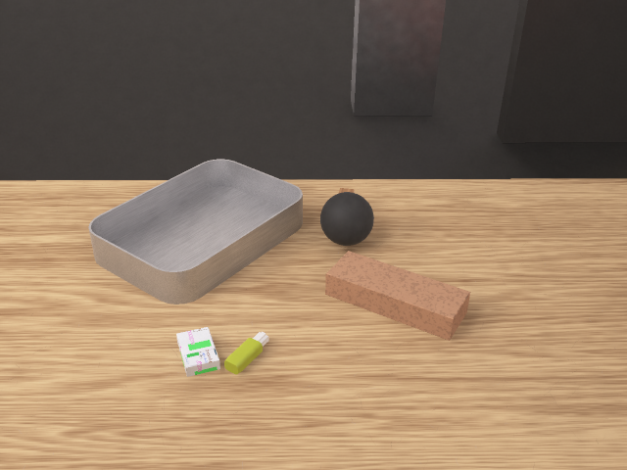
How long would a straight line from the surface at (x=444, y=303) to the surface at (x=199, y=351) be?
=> 25.8 centimetres
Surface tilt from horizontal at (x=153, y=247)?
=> 0°
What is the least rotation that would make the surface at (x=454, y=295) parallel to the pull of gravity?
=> 90°
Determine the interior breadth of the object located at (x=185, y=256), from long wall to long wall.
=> 16.3 centimetres
